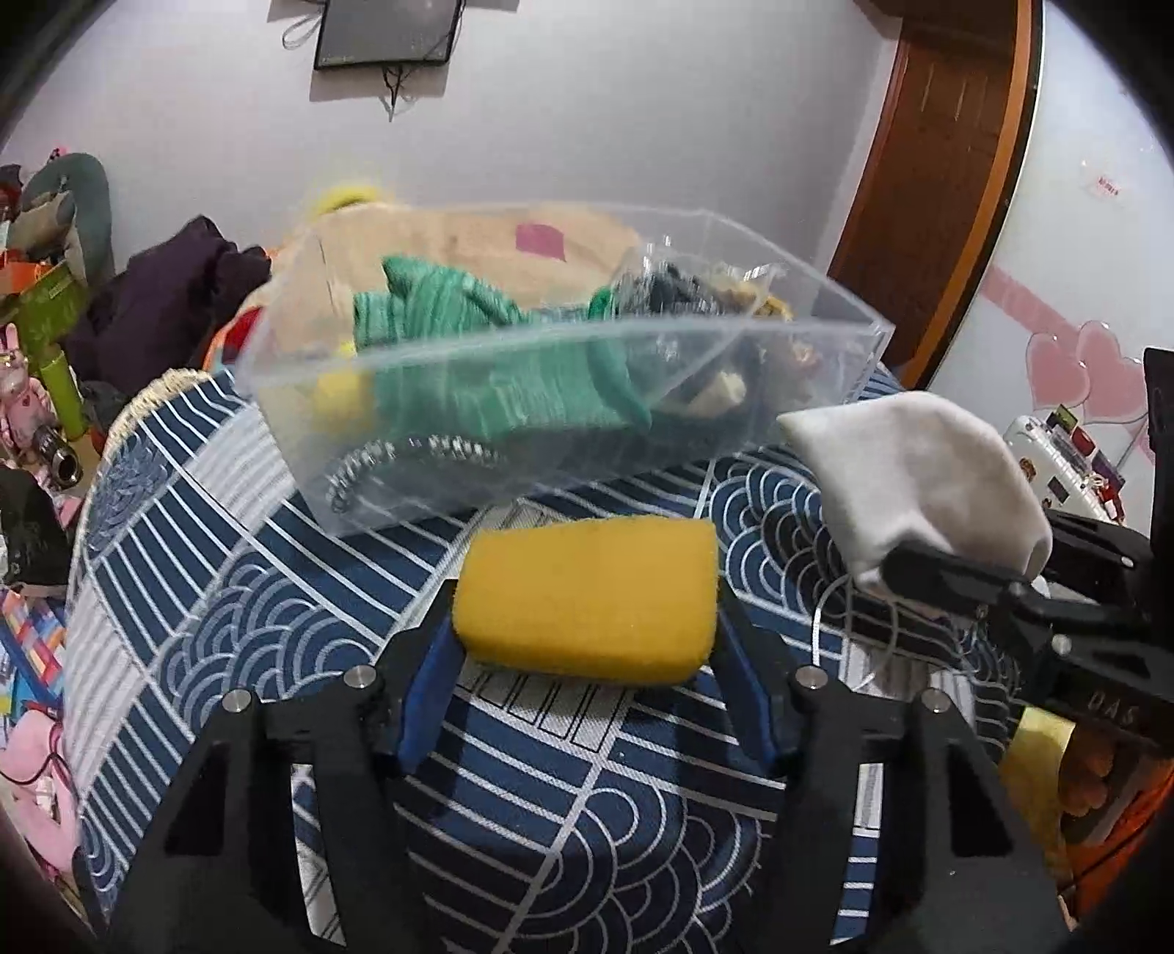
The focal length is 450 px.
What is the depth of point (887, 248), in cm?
155.3
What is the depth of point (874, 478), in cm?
12.5
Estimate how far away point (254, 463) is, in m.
0.16
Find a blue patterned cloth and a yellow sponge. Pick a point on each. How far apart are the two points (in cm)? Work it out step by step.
Blue patterned cloth: pixel (572, 816), depth ≈ 9.7 cm
Yellow sponge: pixel (617, 601), depth ≈ 10.0 cm
Gap across the image ≈ 6.5 cm
Depth gap = 10.0 - 9.7 = 0.3 cm
Straight-line distance = √(gap across the image² + depth gap²) = √(6.5² + 0.3²) = 6.5 cm
